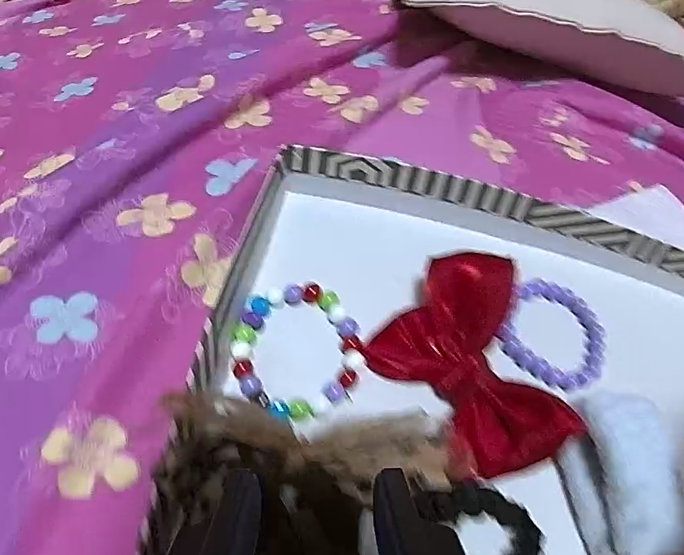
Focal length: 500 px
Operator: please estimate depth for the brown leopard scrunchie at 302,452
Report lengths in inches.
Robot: 6.9 in
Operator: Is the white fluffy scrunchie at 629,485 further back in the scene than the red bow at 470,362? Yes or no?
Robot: no
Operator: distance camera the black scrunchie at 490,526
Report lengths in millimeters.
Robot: 191 mm
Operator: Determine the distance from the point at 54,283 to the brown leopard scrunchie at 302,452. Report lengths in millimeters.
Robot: 173 mm
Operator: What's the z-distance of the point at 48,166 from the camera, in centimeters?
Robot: 30.4 cm
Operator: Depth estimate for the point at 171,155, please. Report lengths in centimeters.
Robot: 31.6 cm
